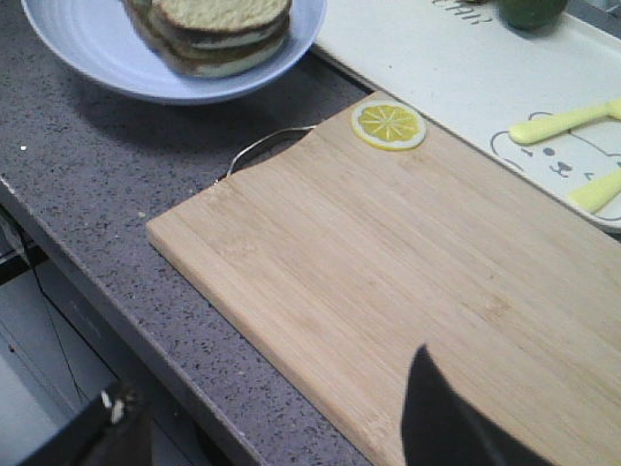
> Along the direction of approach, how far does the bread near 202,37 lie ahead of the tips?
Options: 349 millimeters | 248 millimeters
349 millimeters
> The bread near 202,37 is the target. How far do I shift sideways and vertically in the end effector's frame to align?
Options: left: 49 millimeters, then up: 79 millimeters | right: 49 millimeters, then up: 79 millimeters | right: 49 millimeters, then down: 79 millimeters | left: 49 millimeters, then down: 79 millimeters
left: 49 millimeters, then up: 79 millimeters
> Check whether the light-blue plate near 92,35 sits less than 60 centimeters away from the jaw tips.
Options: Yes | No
Yes
